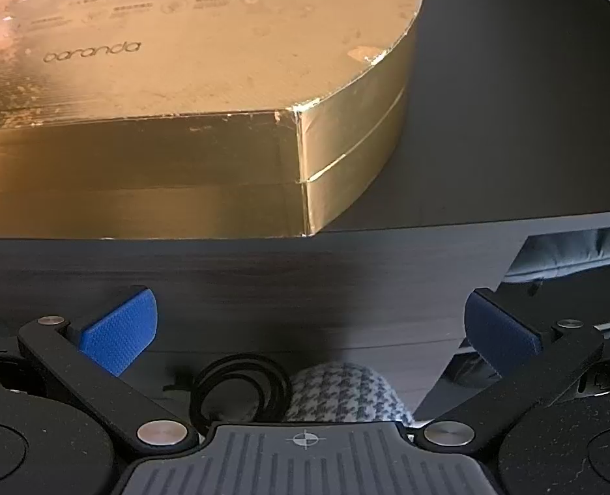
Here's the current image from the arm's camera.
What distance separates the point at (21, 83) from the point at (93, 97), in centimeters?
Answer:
5.2 centimeters
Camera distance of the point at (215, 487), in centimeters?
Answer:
About 5.2 centimeters.
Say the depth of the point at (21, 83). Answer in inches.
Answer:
Maybe 8.1 inches.
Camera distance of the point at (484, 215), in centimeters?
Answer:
Maybe 26.0 centimeters.
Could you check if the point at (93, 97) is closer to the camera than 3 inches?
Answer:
no
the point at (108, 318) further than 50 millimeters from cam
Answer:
yes
